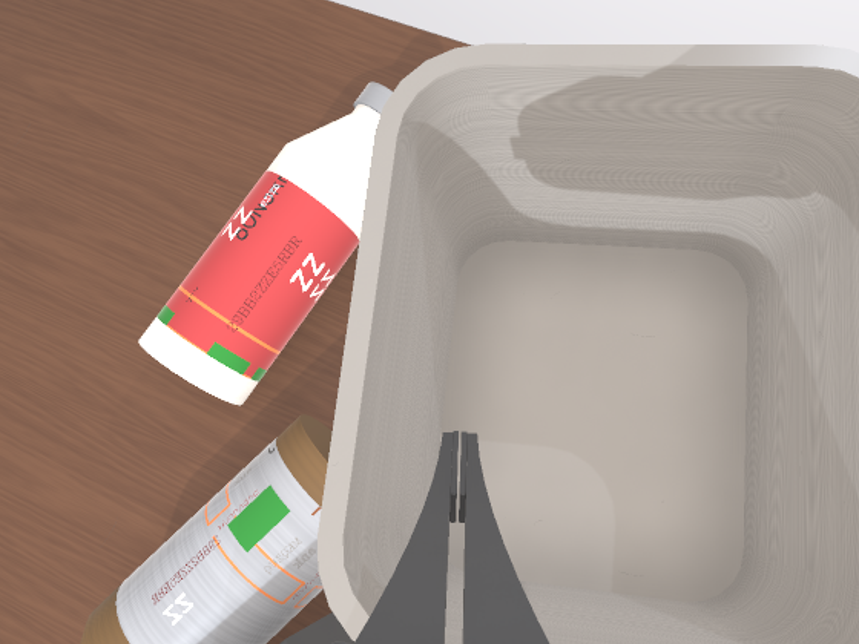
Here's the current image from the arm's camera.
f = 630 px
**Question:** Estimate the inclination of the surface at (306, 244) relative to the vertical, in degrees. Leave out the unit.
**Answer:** 45

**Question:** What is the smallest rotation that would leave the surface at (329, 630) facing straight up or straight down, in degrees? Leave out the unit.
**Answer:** 90

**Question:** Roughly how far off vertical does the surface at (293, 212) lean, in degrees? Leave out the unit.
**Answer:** 71

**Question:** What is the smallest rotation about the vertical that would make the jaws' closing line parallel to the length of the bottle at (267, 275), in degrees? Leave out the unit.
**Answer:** 57

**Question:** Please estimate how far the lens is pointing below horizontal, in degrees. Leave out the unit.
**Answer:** 72

